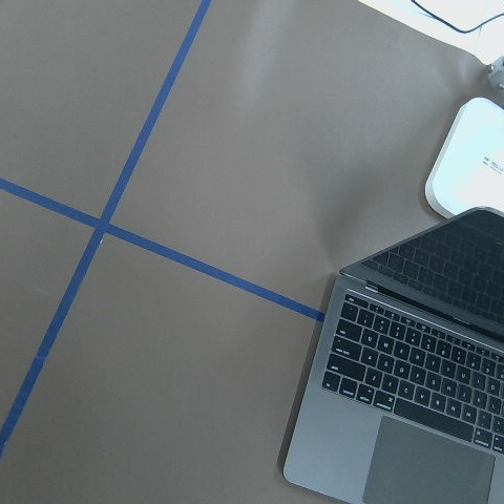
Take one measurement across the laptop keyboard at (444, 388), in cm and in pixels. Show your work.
Real span ≈ 10.2 cm
Opposite edges: (430, 428), (463, 340)
Apparent span = sqrt((463 - 430)^2 + (428 - 340)^2) = 94 px
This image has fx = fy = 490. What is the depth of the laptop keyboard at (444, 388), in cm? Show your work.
Distance from the camera = focal length * real span / apparent span = 490 * 10.2 / 94 = 53.2 cm
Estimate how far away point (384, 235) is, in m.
0.548
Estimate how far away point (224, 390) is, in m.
0.475
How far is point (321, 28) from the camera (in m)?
0.591
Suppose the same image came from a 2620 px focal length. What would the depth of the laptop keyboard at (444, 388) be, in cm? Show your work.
Distance from the camera = focal length * real span / apparent span = 2620 * 10.2 / 94 = 284.3 cm
